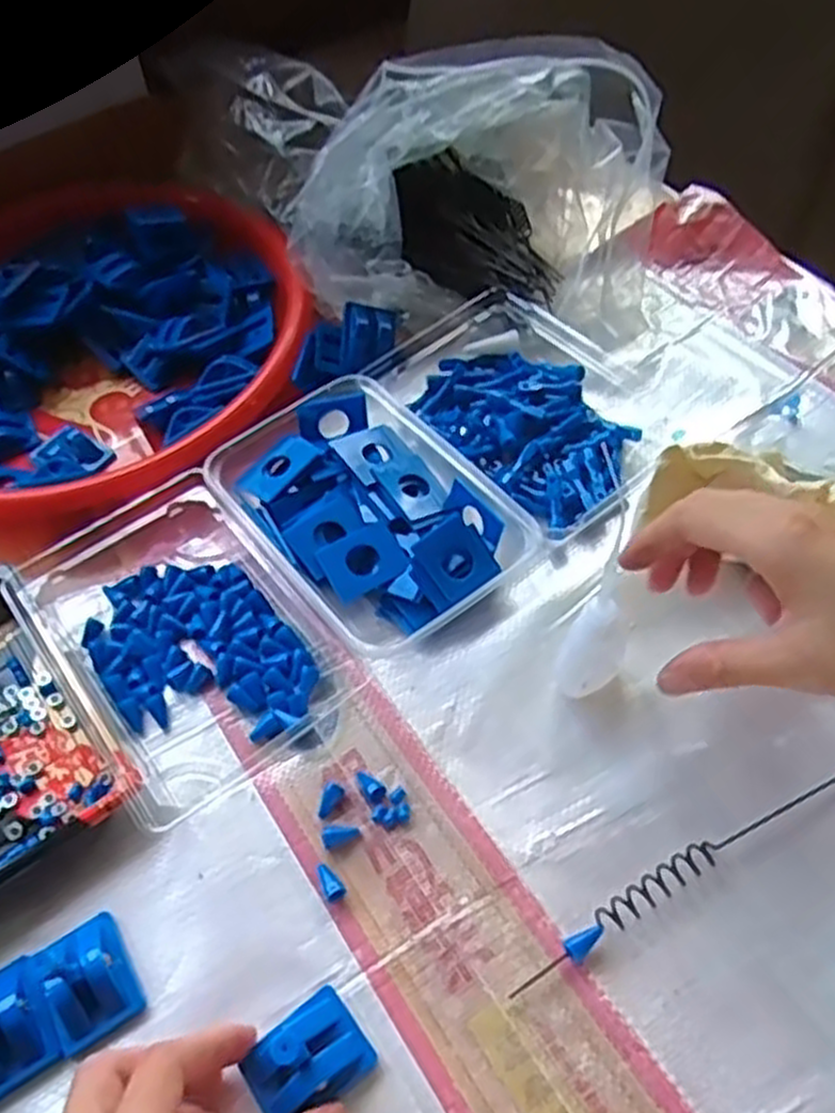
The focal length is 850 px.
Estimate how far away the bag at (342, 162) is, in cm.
56.9
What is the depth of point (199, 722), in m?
0.415
